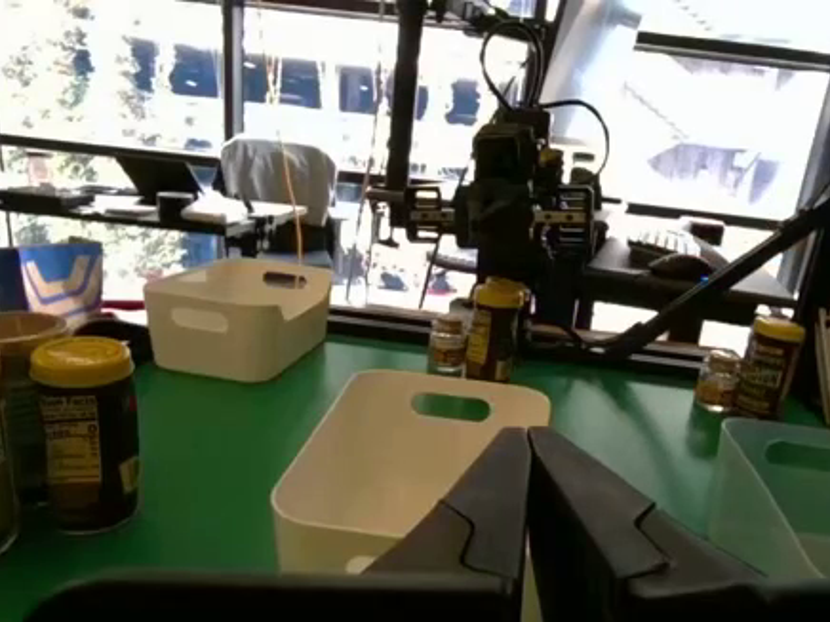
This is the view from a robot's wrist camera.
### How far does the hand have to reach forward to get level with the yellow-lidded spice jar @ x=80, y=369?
Something like 8.3 in.

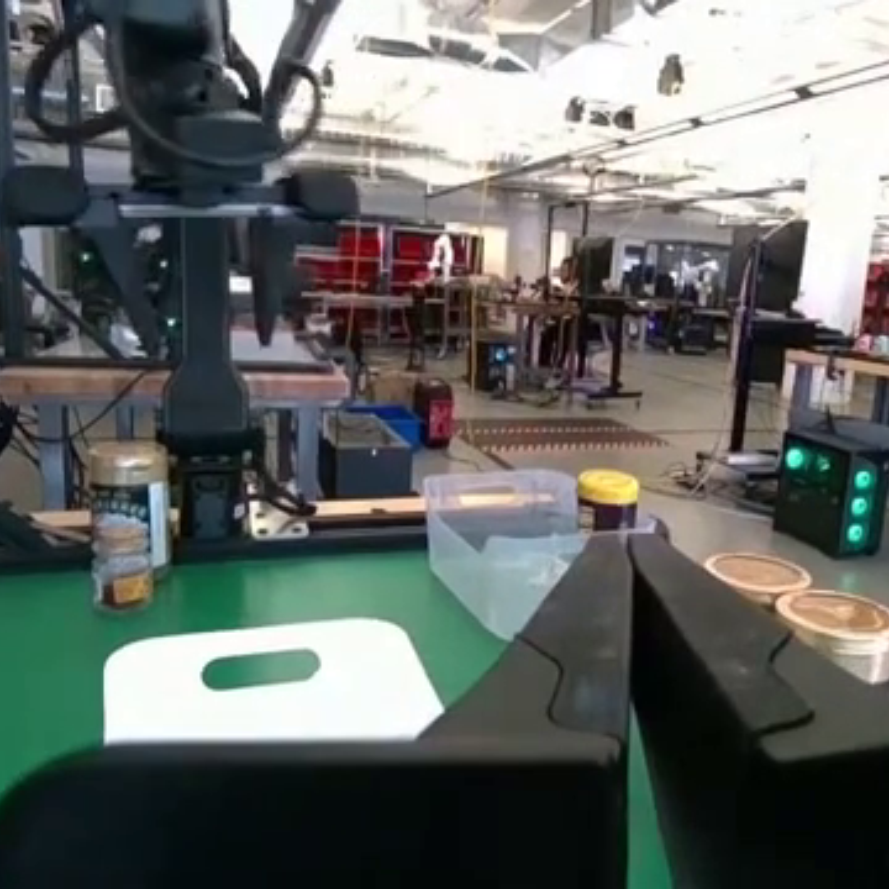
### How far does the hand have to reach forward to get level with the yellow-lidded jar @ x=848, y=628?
Something like 8.9 in.

